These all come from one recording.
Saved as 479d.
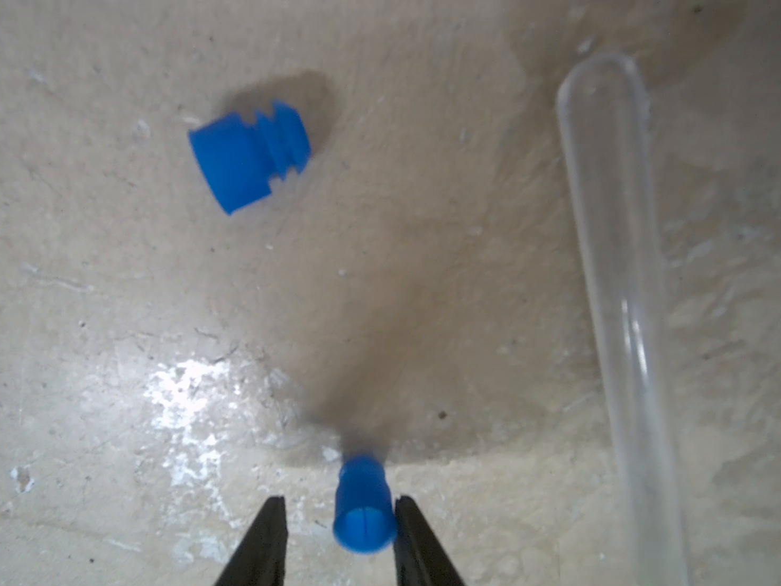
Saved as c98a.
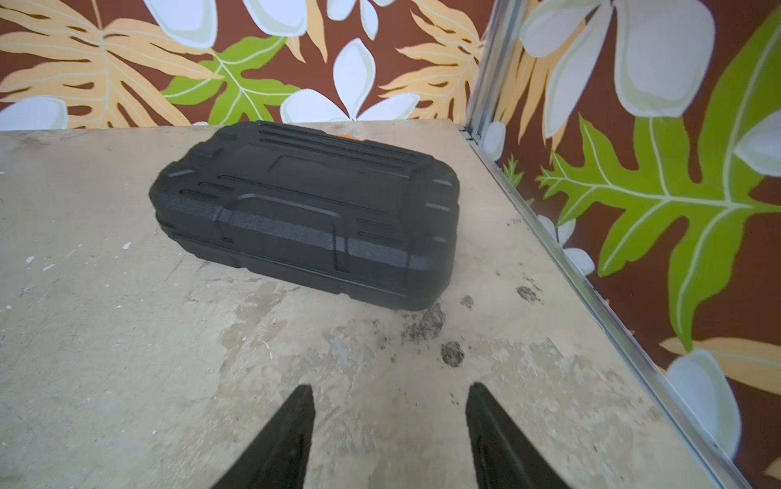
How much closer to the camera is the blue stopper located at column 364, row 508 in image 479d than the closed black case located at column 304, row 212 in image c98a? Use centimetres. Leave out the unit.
11.2

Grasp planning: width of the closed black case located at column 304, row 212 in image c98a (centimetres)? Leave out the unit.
14.3

